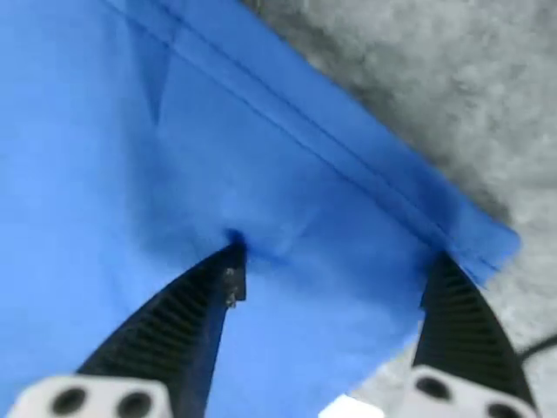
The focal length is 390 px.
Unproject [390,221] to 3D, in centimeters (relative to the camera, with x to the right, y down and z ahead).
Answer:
(3.7, 0.6, 12.6)

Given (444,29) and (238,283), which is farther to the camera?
(238,283)

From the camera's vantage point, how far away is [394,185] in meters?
0.121

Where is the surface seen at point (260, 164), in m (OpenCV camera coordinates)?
(-0.004, -0.012, 0.118)

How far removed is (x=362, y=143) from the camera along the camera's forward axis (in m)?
0.115

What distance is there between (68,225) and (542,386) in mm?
191

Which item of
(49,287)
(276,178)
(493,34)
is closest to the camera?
(493,34)

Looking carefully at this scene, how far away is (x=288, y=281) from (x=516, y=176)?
77mm

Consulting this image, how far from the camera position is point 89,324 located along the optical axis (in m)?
0.168

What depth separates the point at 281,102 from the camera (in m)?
0.109

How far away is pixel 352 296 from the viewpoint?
13.9 cm

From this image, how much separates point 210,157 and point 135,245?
47mm

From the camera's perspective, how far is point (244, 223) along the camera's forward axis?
12.9 centimetres

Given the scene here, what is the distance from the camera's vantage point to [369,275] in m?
0.133

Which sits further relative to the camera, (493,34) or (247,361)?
(247,361)

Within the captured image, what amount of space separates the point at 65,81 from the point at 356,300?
115 millimetres

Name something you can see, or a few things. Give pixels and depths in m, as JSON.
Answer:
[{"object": "blue shirt", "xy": [131, 192], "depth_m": 0.130}]

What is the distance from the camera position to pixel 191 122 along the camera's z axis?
0.376ft
